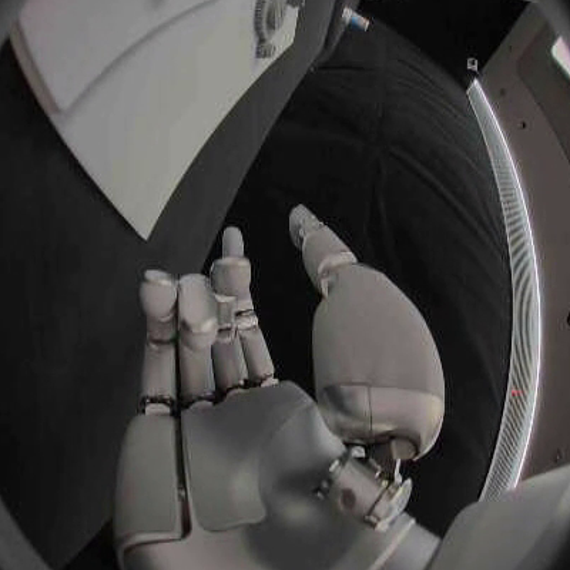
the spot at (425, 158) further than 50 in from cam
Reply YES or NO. NO
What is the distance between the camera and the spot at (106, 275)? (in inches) 4.3 in
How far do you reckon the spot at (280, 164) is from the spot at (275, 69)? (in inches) 16.7 in
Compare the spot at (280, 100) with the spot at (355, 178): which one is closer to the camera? the spot at (280, 100)
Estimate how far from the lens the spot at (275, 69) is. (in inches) 10.1 in
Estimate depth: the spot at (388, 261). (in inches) 25.9 in
